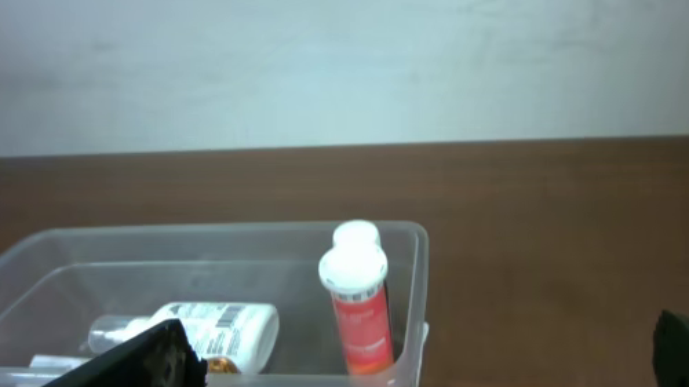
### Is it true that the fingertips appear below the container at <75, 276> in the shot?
yes

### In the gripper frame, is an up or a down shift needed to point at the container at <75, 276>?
down

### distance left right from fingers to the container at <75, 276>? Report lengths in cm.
left by 27.9 cm

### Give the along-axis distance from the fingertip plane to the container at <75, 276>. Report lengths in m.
0.232 m

